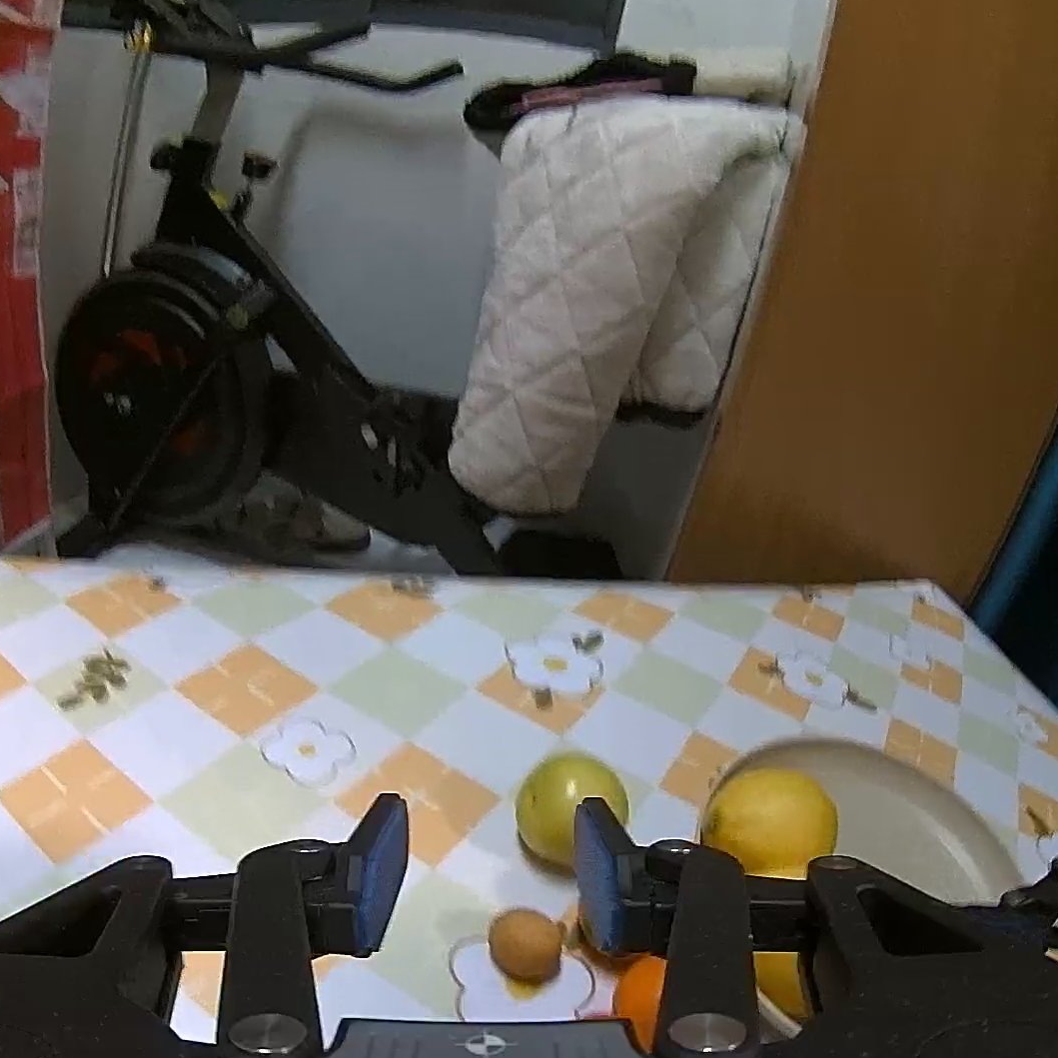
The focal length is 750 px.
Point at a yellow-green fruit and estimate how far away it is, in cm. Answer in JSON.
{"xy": [551, 792], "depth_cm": 29.5}
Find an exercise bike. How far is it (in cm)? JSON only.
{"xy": [174, 401], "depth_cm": 107.4}
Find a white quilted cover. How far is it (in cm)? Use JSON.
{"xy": [634, 211], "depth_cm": 64.6}
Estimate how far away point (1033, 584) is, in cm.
58.1
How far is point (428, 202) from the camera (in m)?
1.114
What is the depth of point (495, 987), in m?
0.259
